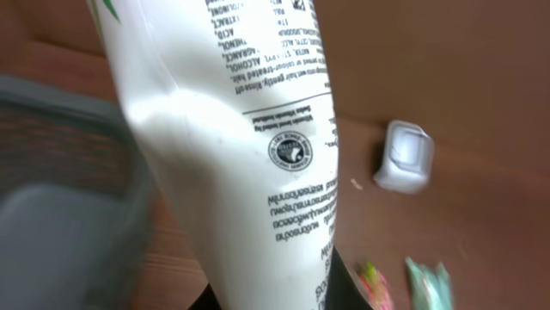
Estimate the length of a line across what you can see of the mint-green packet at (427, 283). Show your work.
Physical size ≈ 7.6 cm
Endpoints: (411, 286), (450, 280)
Size in pixels = √((450 - 411)² + (286 - 280)²) = 39 px
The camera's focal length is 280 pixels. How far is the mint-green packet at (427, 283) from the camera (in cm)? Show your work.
Distance = focal length · physical size / size in pixels = 280 · 7.6 / 39 = 54.6 cm
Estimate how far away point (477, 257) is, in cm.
61.1
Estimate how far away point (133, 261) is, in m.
0.437
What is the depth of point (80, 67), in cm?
59.0
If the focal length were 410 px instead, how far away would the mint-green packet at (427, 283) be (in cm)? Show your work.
Distance = focal length · physical size / size in pixels = 410 · 7.6 / 39 = 79.9 cm
